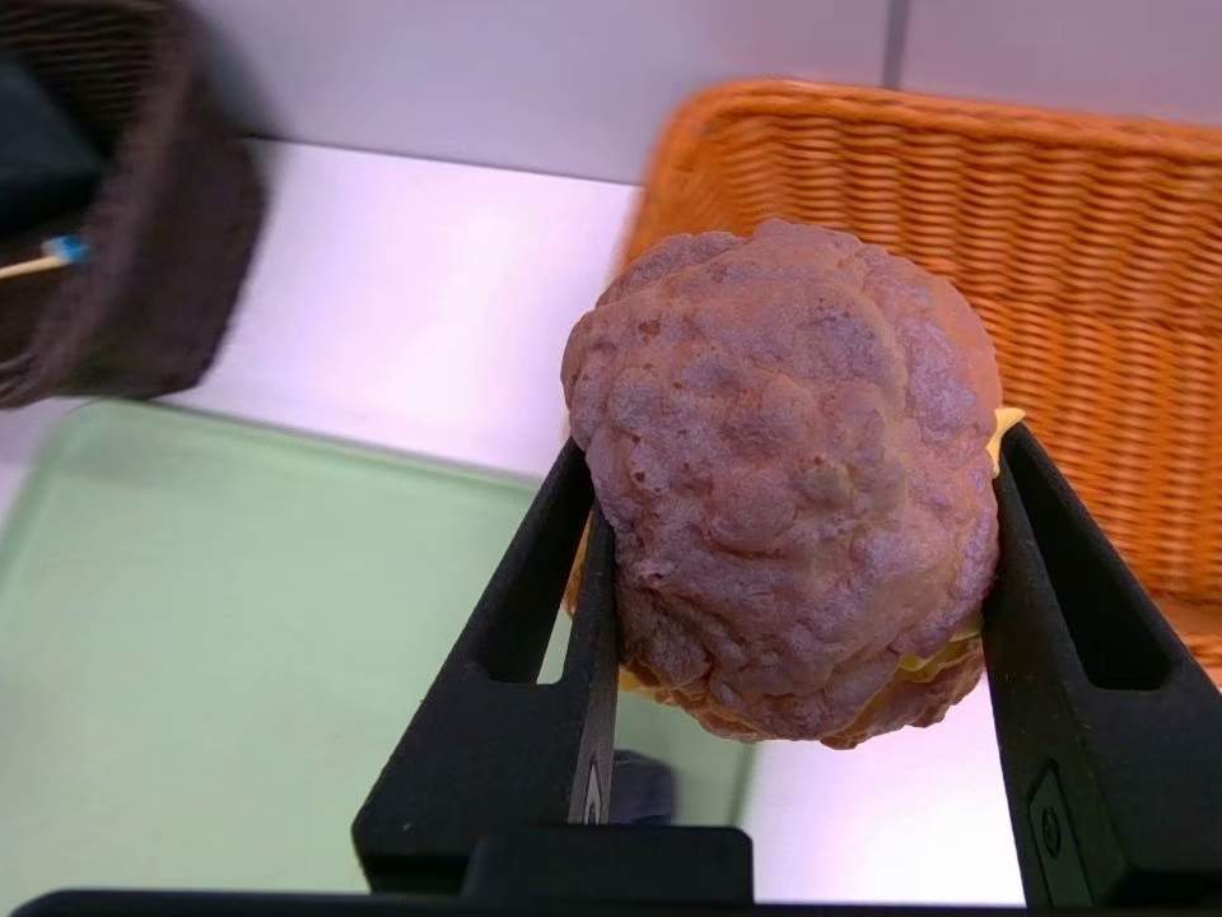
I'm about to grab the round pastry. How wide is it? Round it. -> 2 in
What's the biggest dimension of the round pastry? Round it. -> 3 in
